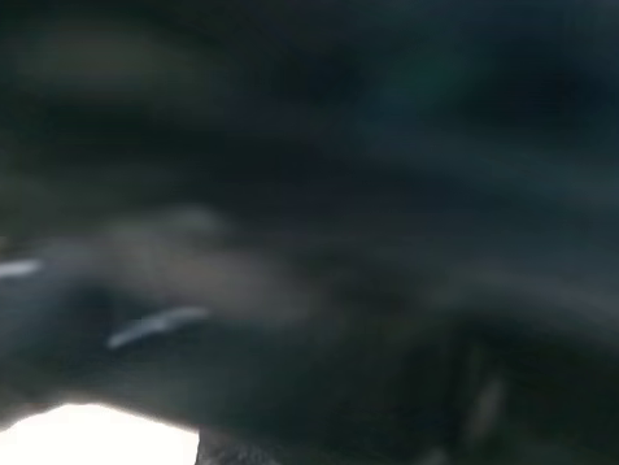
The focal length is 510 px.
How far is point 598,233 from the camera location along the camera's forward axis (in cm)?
8.7

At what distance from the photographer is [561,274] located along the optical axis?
8.8 centimetres

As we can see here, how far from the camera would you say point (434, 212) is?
0.088 metres

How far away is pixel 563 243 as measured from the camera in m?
0.088

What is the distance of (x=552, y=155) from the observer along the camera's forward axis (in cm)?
8.8

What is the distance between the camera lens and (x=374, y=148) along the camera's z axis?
0.285 feet

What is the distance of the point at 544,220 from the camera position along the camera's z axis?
0.088 m
